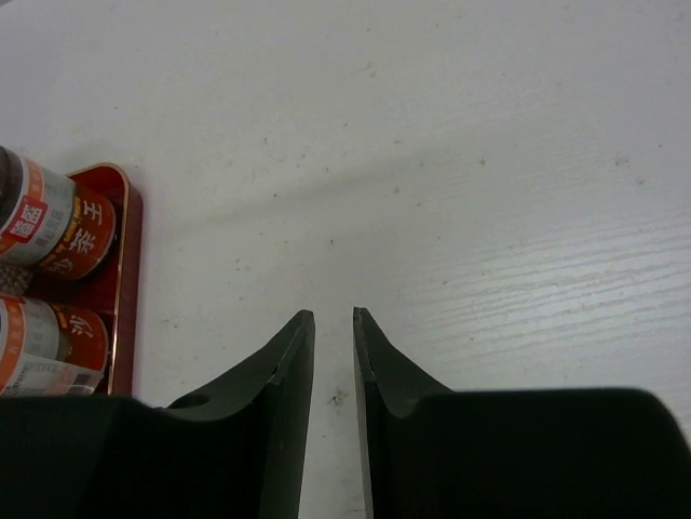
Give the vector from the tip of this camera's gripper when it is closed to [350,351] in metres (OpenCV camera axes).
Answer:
(0.006, 0.024, 0.058)

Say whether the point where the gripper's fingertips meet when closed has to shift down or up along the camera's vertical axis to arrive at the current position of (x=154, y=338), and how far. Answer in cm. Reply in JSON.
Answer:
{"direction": "down", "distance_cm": 2.5}

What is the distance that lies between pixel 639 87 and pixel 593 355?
0.129 m

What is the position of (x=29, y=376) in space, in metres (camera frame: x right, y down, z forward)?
(-0.156, 0.056, 0.206)

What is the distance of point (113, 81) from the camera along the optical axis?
33.4cm

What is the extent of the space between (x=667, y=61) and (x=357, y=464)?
0.775 feet

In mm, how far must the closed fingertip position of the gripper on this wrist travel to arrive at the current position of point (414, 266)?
73

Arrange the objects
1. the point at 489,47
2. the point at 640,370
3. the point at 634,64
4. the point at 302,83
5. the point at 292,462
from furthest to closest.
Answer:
the point at 302,83 → the point at 489,47 → the point at 634,64 → the point at 640,370 → the point at 292,462

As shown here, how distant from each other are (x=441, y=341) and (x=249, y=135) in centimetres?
17.3

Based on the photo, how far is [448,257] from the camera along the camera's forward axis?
0.205 m

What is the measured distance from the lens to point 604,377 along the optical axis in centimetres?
17.0

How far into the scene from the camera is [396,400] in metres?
0.069

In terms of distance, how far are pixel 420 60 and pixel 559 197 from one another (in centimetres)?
11.4

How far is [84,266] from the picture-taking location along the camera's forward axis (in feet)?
0.865

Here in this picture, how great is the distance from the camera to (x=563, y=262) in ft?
0.614

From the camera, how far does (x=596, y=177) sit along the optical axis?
0.193 meters

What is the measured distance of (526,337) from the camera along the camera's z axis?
0.183m

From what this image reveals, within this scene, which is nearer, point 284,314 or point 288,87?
point 284,314

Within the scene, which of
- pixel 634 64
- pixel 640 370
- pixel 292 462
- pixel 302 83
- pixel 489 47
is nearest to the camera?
pixel 292 462

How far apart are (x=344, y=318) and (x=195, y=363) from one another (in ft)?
0.294

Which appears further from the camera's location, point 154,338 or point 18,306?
point 154,338

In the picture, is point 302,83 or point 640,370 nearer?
point 640,370

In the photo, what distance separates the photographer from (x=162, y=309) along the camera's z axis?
25.2cm

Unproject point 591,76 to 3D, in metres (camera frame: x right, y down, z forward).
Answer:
(0.120, -0.092, 0.207)

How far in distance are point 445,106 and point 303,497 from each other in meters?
0.209

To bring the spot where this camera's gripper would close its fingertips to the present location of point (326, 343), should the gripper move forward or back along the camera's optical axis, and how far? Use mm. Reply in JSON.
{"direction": "forward", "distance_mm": 64}

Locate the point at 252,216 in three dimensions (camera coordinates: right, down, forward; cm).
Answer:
(-5.6, -2.7, 25.0)
